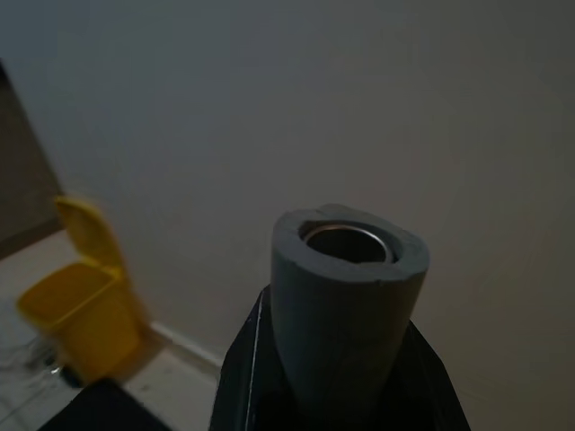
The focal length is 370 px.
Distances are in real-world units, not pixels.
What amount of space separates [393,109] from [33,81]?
2.850 ft

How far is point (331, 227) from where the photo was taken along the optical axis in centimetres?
7.4

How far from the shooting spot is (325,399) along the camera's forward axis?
0.206ft

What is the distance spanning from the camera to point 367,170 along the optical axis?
0.449 m

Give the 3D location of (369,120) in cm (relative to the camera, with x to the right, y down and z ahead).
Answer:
(9.4, -10.5, 41.7)

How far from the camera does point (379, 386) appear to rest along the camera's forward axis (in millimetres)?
65

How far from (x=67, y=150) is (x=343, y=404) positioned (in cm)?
103.0

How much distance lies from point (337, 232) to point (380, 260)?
10 mm

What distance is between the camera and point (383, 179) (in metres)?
0.443

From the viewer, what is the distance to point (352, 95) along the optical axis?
0.415m

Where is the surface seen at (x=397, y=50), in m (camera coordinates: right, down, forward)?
(0.111, -0.163, 0.366)

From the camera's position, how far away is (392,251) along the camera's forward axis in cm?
7.0

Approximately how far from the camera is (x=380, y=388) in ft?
0.216

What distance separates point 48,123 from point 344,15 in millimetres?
841
